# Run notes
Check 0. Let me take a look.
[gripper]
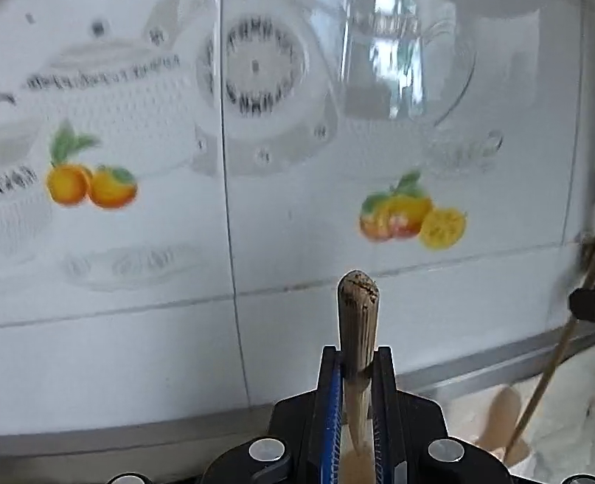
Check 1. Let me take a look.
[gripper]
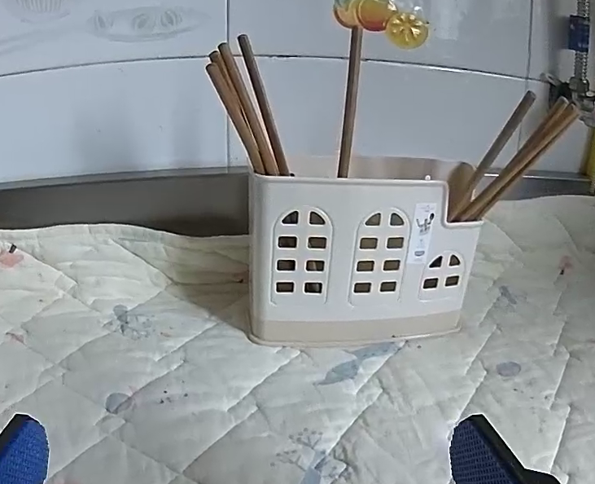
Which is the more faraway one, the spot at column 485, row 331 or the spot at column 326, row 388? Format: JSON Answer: {"estimate": "spot at column 485, row 331"}
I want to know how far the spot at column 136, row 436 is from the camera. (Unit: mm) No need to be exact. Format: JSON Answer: {"estimate_mm": 296}
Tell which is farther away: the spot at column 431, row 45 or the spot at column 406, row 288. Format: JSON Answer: {"estimate": "spot at column 431, row 45"}
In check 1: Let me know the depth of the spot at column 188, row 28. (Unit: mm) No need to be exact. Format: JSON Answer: {"estimate_mm": 419}
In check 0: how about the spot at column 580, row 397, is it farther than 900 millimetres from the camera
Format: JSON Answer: {"estimate": false}
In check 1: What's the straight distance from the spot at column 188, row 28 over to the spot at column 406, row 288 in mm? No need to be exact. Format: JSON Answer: {"estimate_mm": 297}
